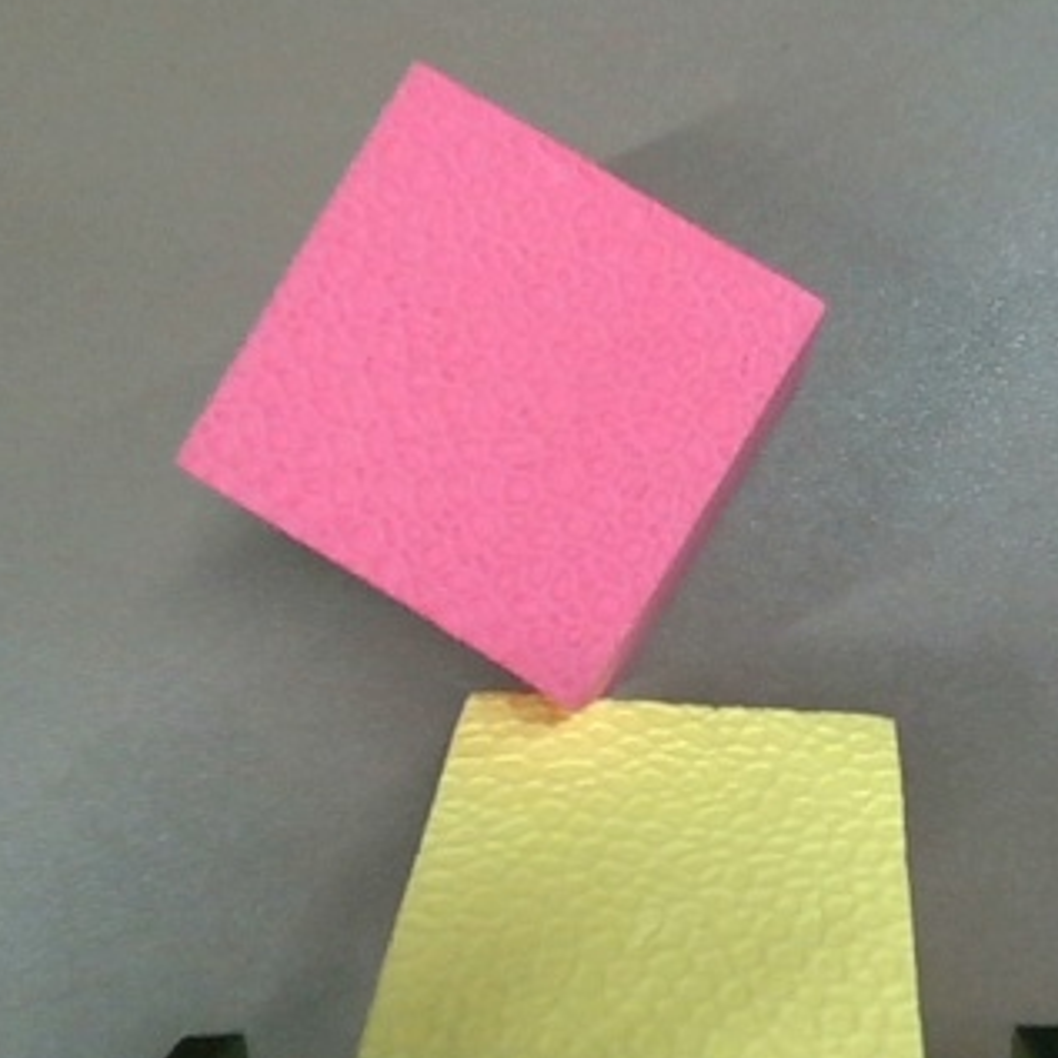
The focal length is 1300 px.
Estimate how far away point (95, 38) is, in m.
0.22
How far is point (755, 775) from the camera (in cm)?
16.9
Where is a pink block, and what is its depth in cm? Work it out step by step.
Position in the image: (502, 388)
Edge pixels: (297, 260), (709, 513)
Apparent size = √((709 − 297)² + (513 − 260)²) = 483 px
Physical size ≈ 6.1 cm
Distance from the camera = focal length × physical size / apparent size = 1300 × 6.1 / 483 = 16.4 cm
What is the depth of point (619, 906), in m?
0.15
